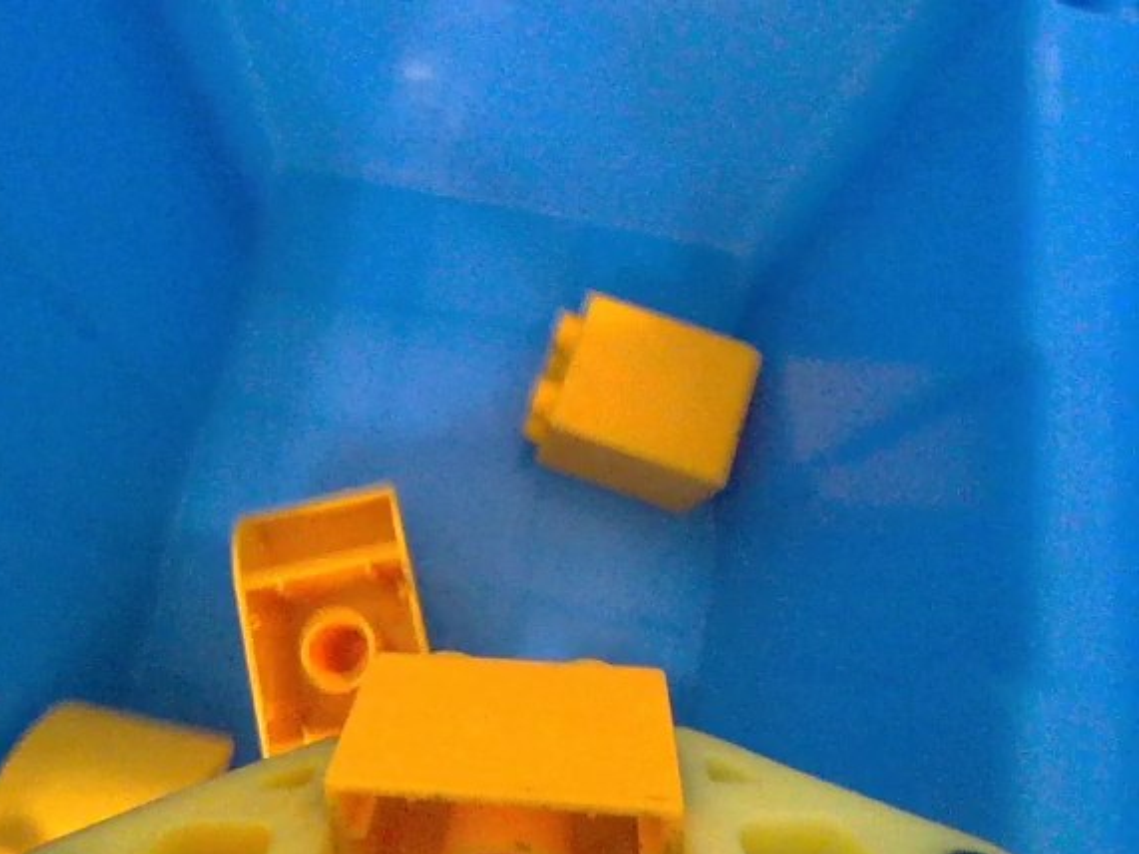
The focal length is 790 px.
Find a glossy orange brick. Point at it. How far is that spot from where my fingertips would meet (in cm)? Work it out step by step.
Where the fingertips would meet: at (503, 777), depth ≈ 9.3 cm
Glossy orange brick: at (505, 799), depth ≈ 6.6 cm
Ahead = object depth - fingertip depth = 6.6 - 9.3 = -2.7 cm
Right of the fingertips ≈ 0.0 cm
Down from the fingertips ≈ -0.8 cm
Total distance = √(ahead² + right² + down²) = √((-2.7)² + 0.0² + (-0.8)²) = 2.8 cm
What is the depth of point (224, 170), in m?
0.180
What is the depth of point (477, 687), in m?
0.077
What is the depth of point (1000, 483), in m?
0.096
